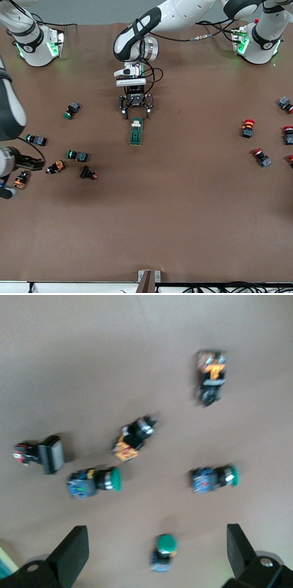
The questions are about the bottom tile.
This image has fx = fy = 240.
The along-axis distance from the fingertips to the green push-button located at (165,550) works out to 268 millimetres.
